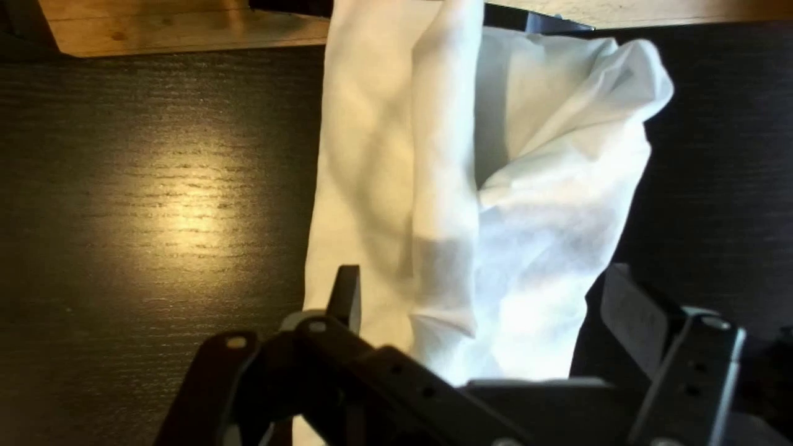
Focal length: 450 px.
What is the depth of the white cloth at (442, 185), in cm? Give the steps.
Actual span ≈ 15.0 cm
Endpoints: (319, 155), (621, 230)
Span in pixels = √((621 - 319)² + (230 - 155)²) = 311 px
Depth = focal length × actual span / span in pixels = 450 × 15.0 / 311 = 21.7 cm
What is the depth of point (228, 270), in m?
0.25
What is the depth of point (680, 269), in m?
0.26
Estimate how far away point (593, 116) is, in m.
0.19
